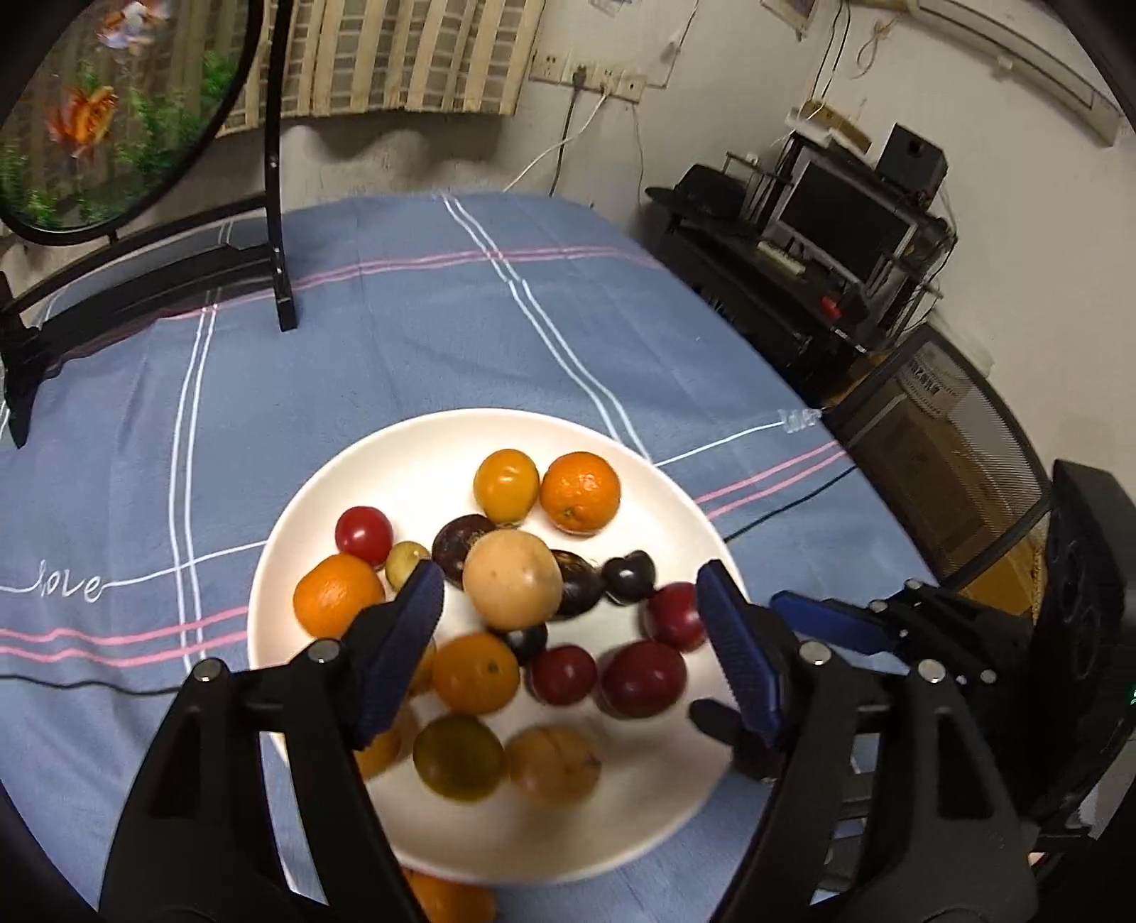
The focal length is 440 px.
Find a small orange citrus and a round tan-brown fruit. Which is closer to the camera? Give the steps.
Small orange citrus: at (581, 485), depth ≈ 23.0 cm
Round tan-brown fruit: at (515, 584), depth ≈ 17.0 cm
Comparison: 17.0 < 23.0
Closer: round tan-brown fruit
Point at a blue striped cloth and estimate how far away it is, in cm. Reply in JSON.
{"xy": [238, 395], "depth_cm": 25.8}
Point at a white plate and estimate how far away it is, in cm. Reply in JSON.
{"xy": [416, 469], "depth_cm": 24.0}
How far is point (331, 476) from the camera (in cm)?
20.6
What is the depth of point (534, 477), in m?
0.237
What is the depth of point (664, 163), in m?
1.104
